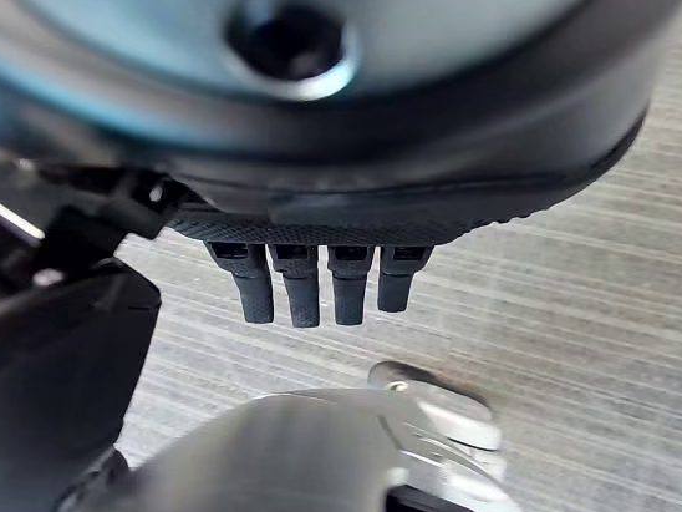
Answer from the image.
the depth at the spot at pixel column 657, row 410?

53.2 centimetres

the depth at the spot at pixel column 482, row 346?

60.2 centimetres

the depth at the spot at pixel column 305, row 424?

11.2 centimetres

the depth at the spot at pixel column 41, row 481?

10.1 centimetres

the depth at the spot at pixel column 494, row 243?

60.2 centimetres

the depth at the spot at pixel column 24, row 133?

6.3 centimetres

